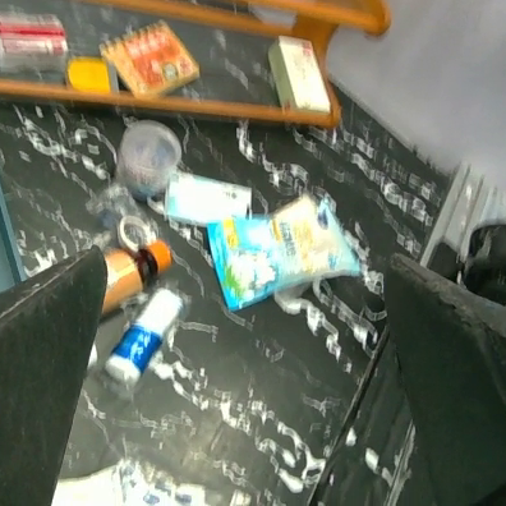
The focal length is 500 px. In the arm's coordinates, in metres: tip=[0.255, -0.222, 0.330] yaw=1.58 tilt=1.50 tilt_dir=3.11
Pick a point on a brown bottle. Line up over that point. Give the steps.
Brown bottle: pixel (130, 270)
Going straight down, the gripper lands at: (62, 440)
Gap right in the image ≈ 0.022 m
Gap up in the image ≈ 0.130 m
Image right, in the arm's axes = (cos(yaw), sin(yaw)) = (cos(1.58), sin(1.58)) = (-0.009, 1.000)
Image up, in the arm's axes = (-sin(yaw), cos(yaw)) = (-1.000, -0.009)
Move = gap right × image right + gap up × image up = 0.022 × (-0.009, 1.000) + 0.130 × (-1.000, -0.009) = (-0.130, 0.021) m
Target = tip + move = (0.255, -0.222) + (-0.130, 0.021) = (0.125, -0.201) m
Distance to move = √((-0.130)² + 0.021²) = 0.132 m
Lined up before moving (within 0.02 m)? 0.132 ≥ 0.02, so no
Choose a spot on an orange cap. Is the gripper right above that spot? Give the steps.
Orange cap: pixel (159, 249)
Going straight down, the gripper lands at: (62, 440)
Gap right in the image ≈ 0.046 m
Gap up in the image ≈ 0.160 m
Image right, in the arm's axes = (cos(yaw), sin(yaw)) = (cos(1.58), sin(1.58)) = (-0.009, 1.000)
Image up, in the arm's axes = (-sin(yaw), cos(yaw)) = (-1.000, -0.009)
Move = gap right × image right + gap up × image up = 0.046 × (-0.009, 1.000) + 0.160 × (-1.000, -0.009) = (-0.160, 0.045) m
Target = tip + move = (0.255, -0.222) + (-0.160, 0.045) = (0.095, -0.177) m
Distance to move = √((-0.160)² + 0.045²) = 0.166 m
Lined up (within 0.02 m)? 0.166 ≥ 0.02, so no
